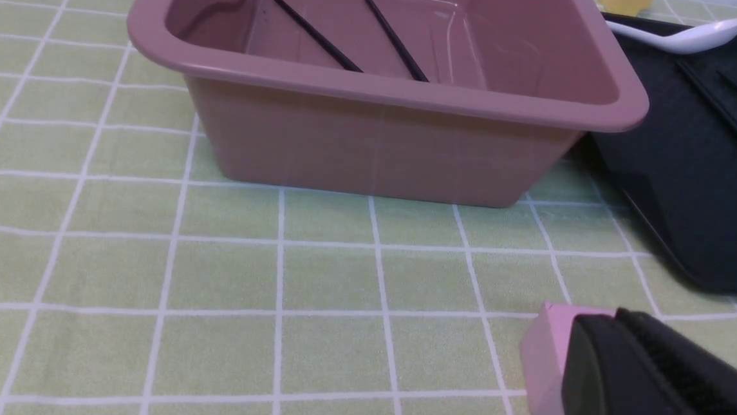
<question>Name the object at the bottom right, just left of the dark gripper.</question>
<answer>A pink block</answer>
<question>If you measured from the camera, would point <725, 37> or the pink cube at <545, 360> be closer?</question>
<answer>pink cube at <545, 360></answer>
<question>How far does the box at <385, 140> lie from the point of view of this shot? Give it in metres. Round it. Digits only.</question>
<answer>0.26</answer>
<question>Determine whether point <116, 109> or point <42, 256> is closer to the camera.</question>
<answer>point <42, 256></answer>
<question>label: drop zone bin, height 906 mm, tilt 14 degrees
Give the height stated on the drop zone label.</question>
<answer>906 mm</answer>
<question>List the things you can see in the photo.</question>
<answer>A mauve plastic bin with thin black sticks, a pink block, a black tray-like object, a white spoon-like object, something yellow and a green surface with a white grid.</answer>
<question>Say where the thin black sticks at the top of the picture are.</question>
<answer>In the mauve plastic bin</answer>
